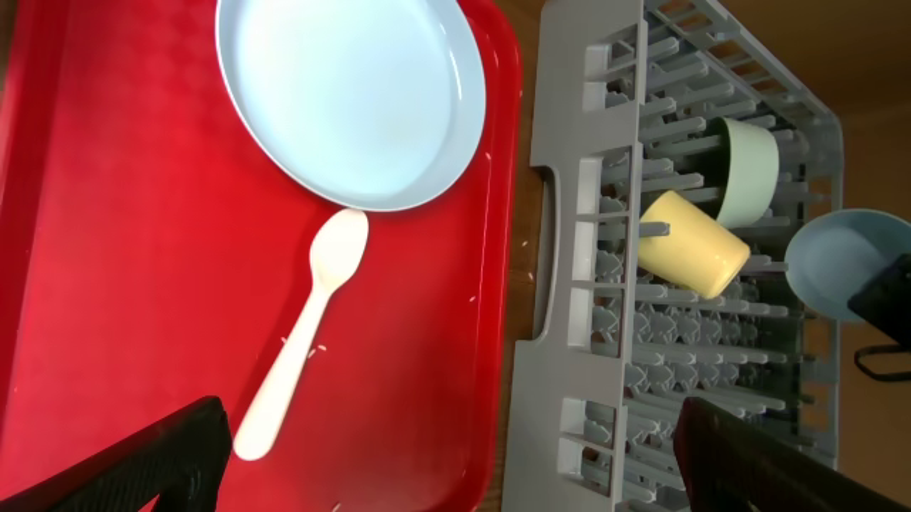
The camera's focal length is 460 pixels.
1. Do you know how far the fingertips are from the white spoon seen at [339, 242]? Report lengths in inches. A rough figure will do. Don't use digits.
eight inches
